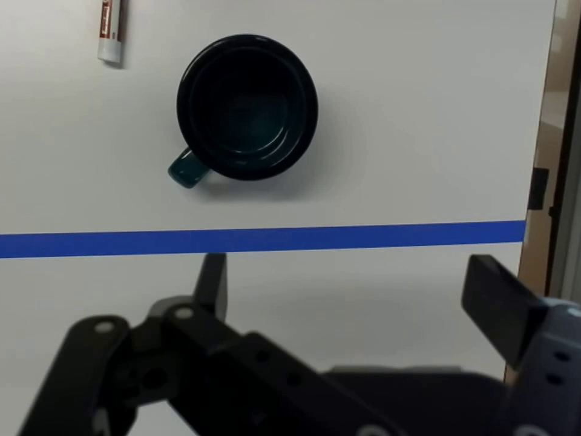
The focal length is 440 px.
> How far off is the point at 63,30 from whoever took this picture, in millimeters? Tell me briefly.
The range from the camera to the point at 63,30 is 367 mm.
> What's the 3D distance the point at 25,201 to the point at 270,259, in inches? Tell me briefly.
The distance from the point at 25,201 to the point at 270,259 is 9.4 in.
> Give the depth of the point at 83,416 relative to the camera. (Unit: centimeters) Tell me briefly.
The estimated depth of the point at 83,416 from the camera is 7.8 cm.
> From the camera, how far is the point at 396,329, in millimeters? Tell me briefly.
The point at 396,329 appears at a camera distance of 491 mm.
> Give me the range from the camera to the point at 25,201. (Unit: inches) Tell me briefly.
Relative to the camera, the point at 25,201 sits at a depth of 15.6 in.
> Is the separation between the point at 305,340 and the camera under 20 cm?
No.
